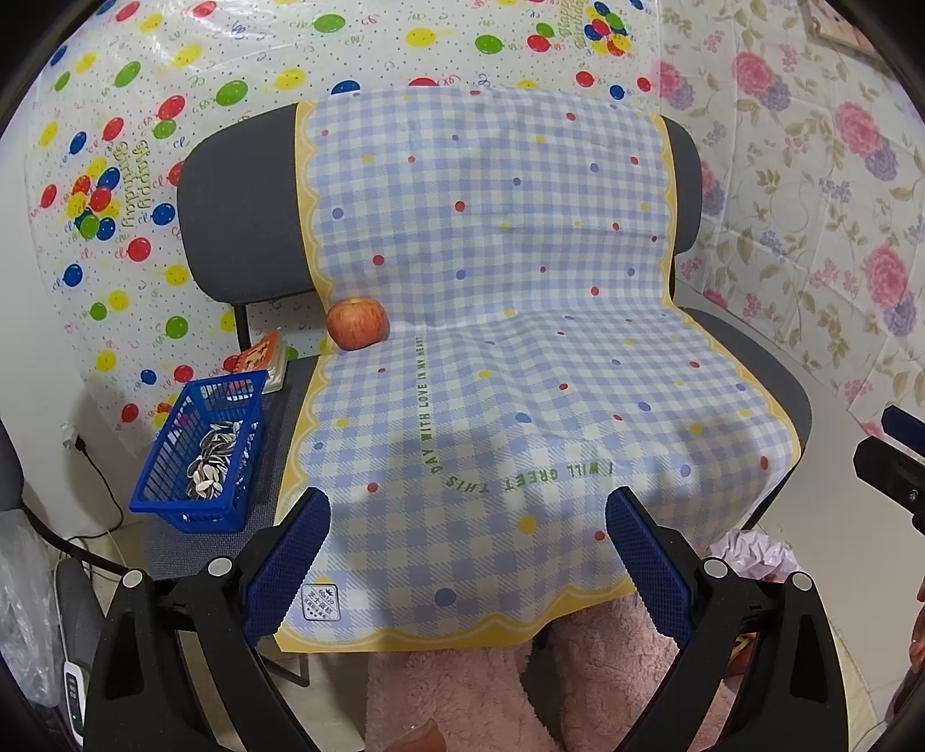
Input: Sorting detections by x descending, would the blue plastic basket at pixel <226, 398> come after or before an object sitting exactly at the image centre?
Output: after
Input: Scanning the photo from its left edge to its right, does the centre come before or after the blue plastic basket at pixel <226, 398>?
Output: after
